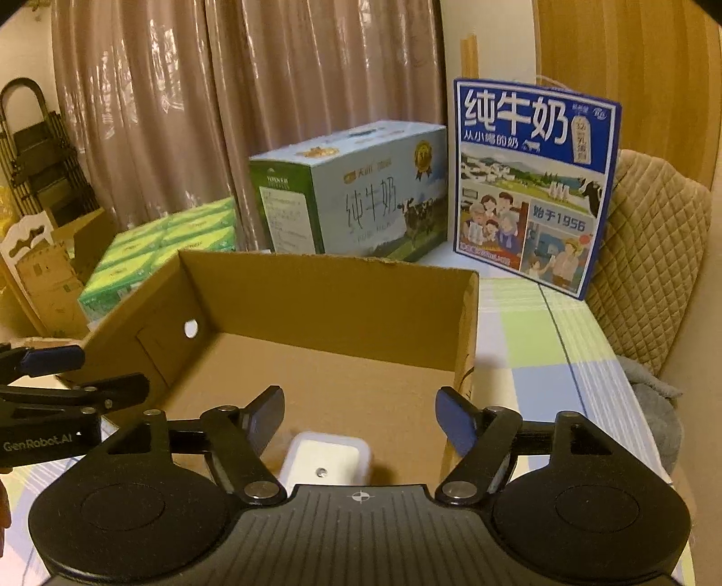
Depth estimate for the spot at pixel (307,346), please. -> Depth: 38.9 centimeters.
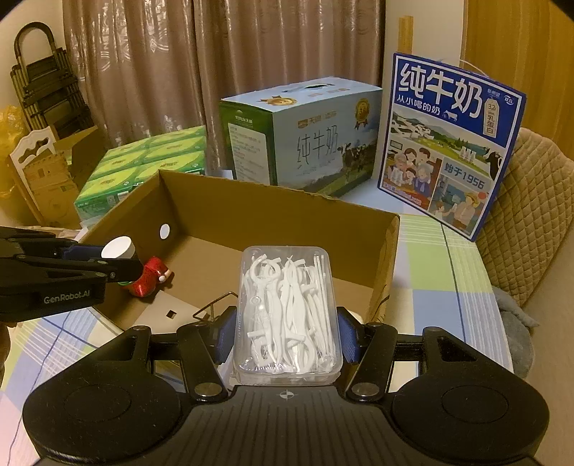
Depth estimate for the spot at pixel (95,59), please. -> Depth: 101.6 centimeters.
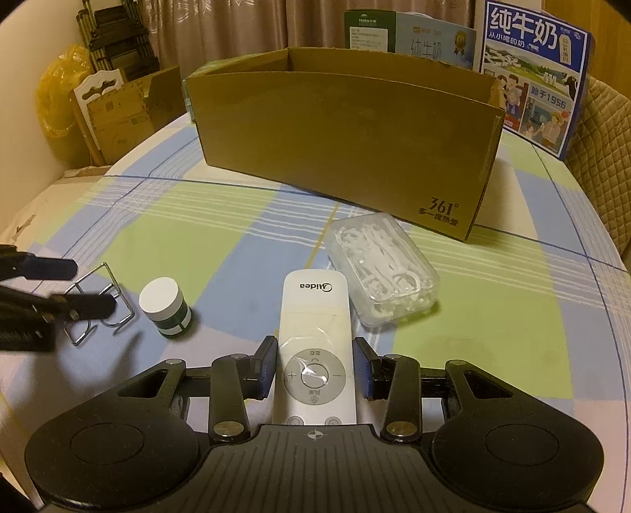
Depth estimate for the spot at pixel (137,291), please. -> Depth: 22.2 centimeters.
